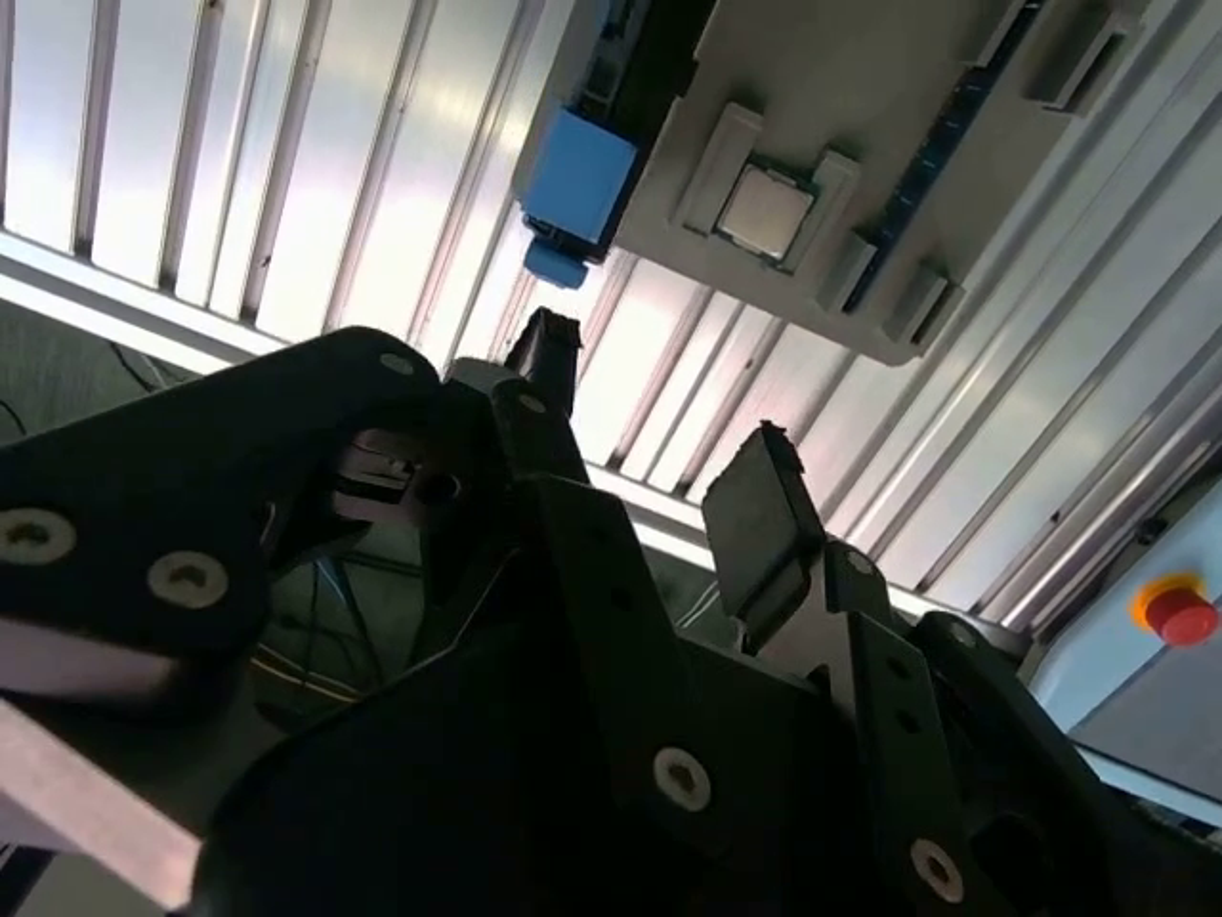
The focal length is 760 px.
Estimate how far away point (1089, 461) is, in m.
0.40
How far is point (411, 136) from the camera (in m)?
0.33
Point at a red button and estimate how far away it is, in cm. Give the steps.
Pixel: (1180, 616)
Opposite edges: (1161, 636), (1200, 597)
Apparent size = √((1200 - 1161)² + (636 - 597)²) = 55 px
Real size ≈ 2.7 cm
Distance = focal length · real size / apparent size = 760 · 2.7 / 55 = 37.3 cm
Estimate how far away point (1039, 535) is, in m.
0.43
